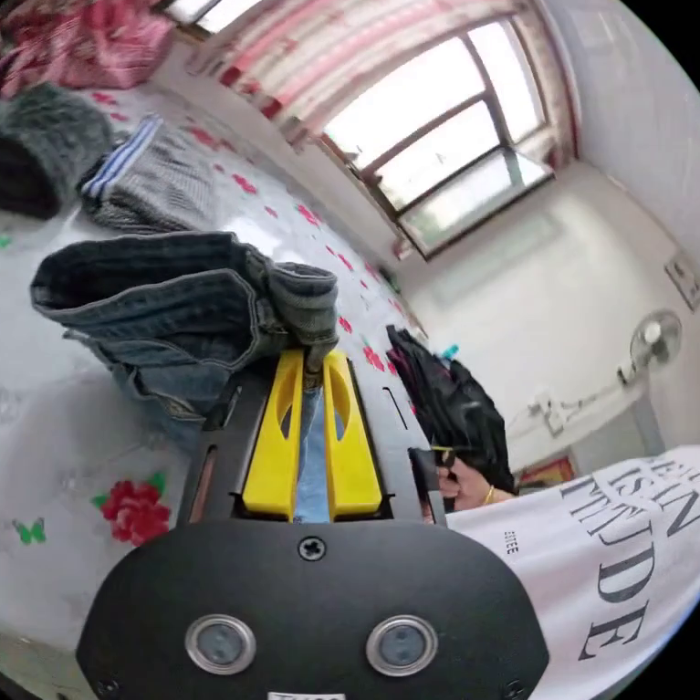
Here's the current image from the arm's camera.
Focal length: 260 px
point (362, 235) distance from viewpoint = 248.2 centimetres
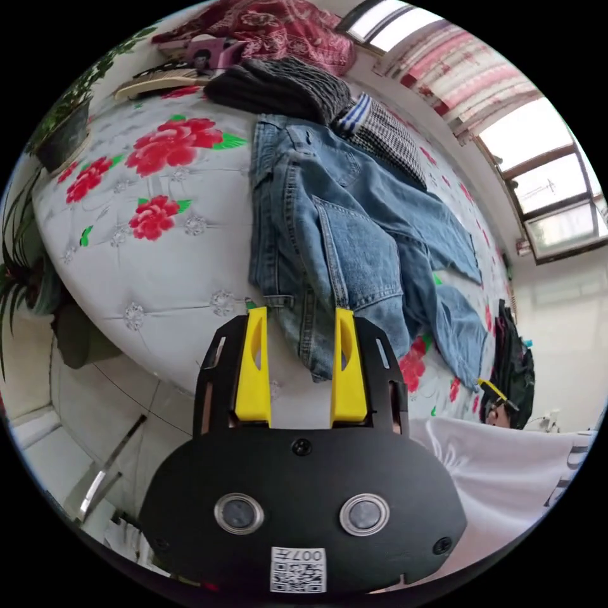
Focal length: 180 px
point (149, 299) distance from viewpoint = 18.2 centimetres
